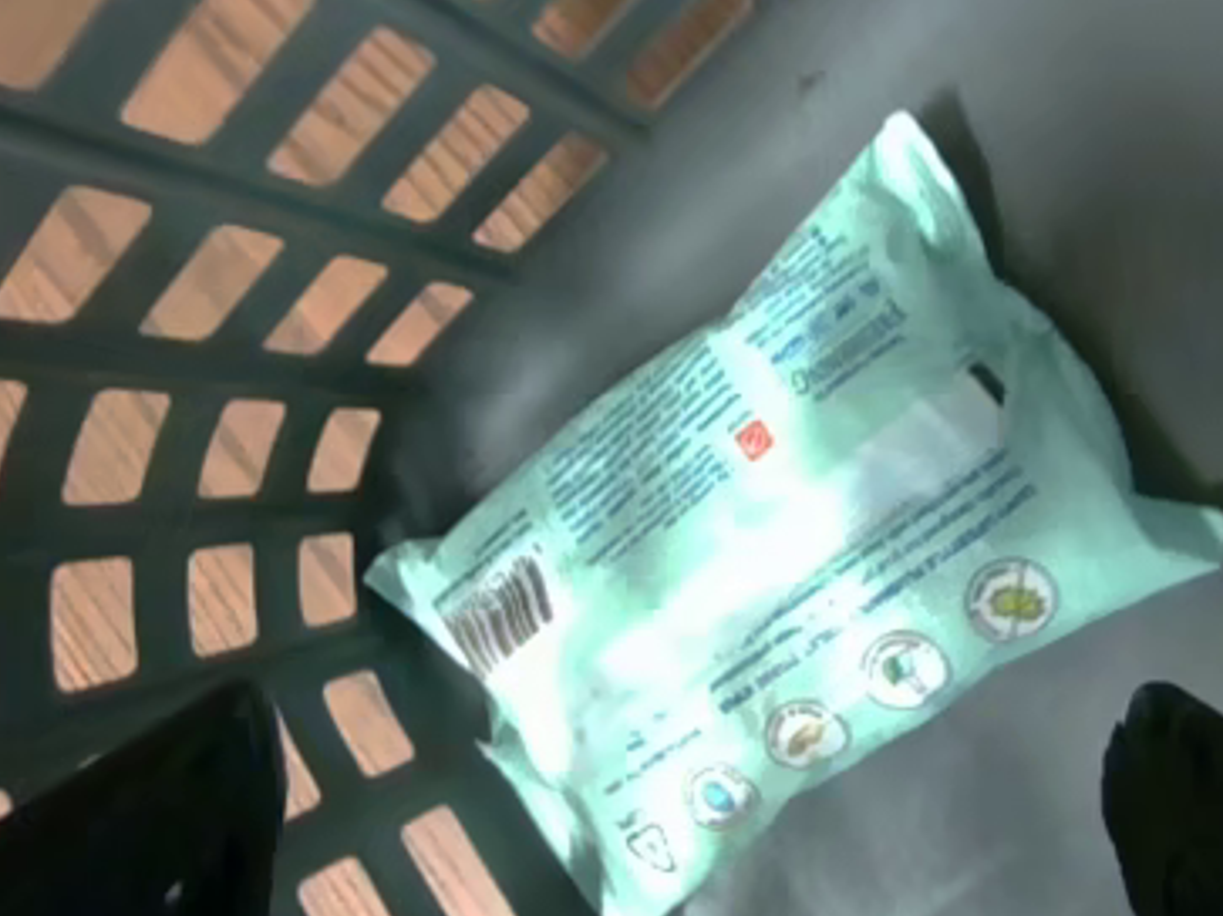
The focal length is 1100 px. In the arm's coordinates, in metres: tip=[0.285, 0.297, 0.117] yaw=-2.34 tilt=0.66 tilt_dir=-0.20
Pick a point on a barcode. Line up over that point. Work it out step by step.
Barcode: pixel (503, 617)
Spot straight below the gripper: (873, 624)
Error right in the picture: about -0.065 m
Error up in the picture: about -0.003 m
Picture right, in the arm's axes = (cos(yaw), sin(yaw)) = (cos(-2.34), sin(-2.34)) = (-0.696, -0.718)
Picture up, in the arm's axes = (-sin(yaw), cos(yaw)) = (0.718, -0.696)
Move = error right * picture right + error up * picture up = -0.065 * (-0.696, -0.718) + (-0.003) * (0.718, -0.696) = (0.043, 0.049) m
Target = tip + move = (0.285, 0.297) + (0.043, 0.049) = (0.328, 0.346) m
Length of the move = sqrt(0.043^2 + 0.049^2) = 0.065 m
Lined up before the move (within 0.02 m)? 0.065 >= 0.02, so no
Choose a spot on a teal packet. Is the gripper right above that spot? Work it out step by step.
Teal packet: pixel (827, 516)
Spot straight below the gripper: (873, 624)
Error right in the picture: about -0.006 m
Error up in the picture: about 0.016 m
Picture right, in the arm's axes = (cos(yaw), sin(yaw)) = (cos(-2.34), sin(-2.34)) = (-0.696, -0.718)
Picture up, in the arm's axes = (-sin(yaw), cos(yaw)) = (0.718, -0.696)
Move = error right * picture right + error up * picture up = -0.006 * (-0.696, -0.718) + 0.016 * (0.718, -0.696) = (0.016, -0.007) m
Target = tip + move = (0.285, 0.297) + (0.016, -0.007) = (0.301, 0.290) m
Length of the move = sqrt(0.016^2 + (-0.007)^2) = 0.017 m
Lined up (within 0.02 m)? 0.017 < 0.02, so yes
